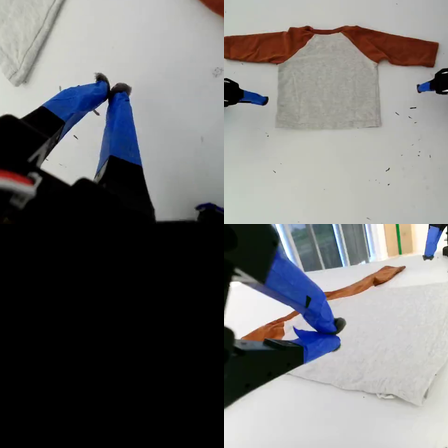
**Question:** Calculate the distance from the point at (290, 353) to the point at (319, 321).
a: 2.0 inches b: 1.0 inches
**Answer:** b

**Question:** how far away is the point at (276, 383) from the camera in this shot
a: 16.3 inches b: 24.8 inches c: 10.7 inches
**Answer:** c

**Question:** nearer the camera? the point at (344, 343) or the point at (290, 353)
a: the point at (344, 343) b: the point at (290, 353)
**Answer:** b

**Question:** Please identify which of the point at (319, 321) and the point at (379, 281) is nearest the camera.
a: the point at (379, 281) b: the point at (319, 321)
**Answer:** b

